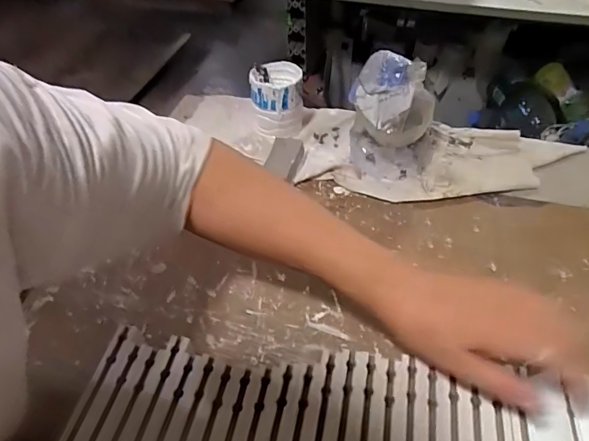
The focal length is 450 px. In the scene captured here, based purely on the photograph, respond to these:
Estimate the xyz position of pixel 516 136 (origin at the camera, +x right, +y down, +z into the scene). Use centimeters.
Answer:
(28.8, -10.9, 58.8)

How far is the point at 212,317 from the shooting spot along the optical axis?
430 mm

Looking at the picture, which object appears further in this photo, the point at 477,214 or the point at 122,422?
the point at 477,214

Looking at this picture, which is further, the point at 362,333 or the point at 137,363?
the point at 362,333

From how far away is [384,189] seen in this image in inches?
21.21

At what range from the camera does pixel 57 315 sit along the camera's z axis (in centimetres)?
43.5

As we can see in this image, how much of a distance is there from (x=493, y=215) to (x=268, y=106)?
303 mm

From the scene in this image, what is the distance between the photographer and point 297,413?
33.2cm

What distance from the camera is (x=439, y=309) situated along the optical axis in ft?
1.04

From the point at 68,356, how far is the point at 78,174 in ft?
0.74

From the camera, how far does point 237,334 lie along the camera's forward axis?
418 millimetres

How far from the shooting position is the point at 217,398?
33.6 cm

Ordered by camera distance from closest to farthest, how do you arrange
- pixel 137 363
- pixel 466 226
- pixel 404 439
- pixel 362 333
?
pixel 404 439 → pixel 137 363 → pixel 362 333 → pixel 466 226

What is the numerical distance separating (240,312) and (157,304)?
0.269 ft

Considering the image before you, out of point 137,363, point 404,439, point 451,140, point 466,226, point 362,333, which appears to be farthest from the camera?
point 451,140

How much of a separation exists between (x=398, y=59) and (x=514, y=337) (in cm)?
33.5

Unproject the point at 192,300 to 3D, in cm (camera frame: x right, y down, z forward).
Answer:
(-10.0, 7.8, 44.6)

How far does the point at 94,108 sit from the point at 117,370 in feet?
0.66

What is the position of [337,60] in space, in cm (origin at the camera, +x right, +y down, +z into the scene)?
(15.2, -56.7, 160.1)

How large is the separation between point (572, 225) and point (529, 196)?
0.225 ft

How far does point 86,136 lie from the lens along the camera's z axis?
0.26 metres

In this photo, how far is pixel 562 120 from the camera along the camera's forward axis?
1.18m
